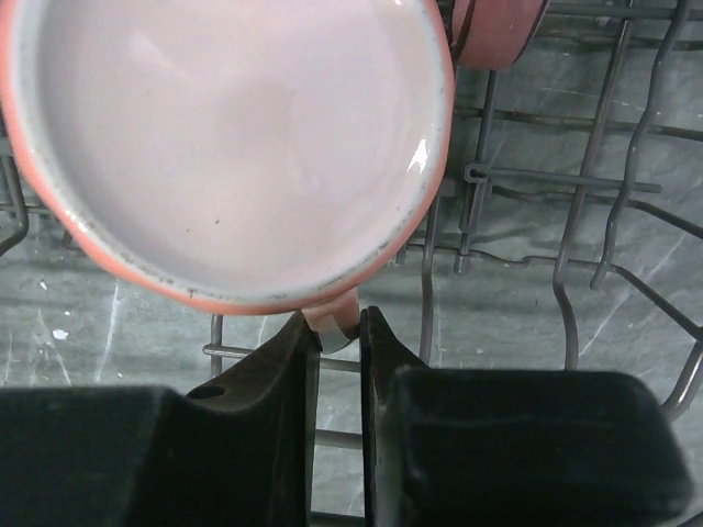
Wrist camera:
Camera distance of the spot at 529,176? roughly 18.0 cm
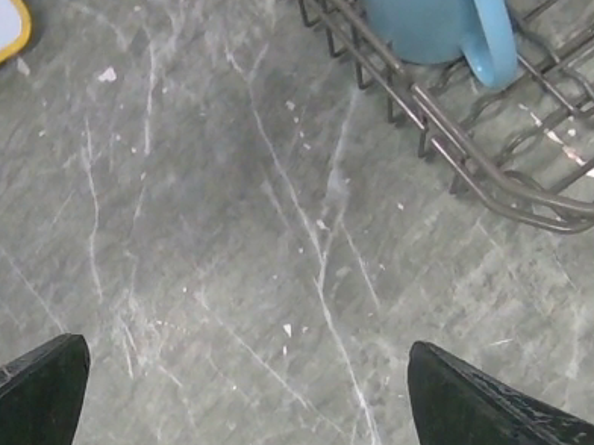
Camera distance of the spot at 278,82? roughly 40.0 cm
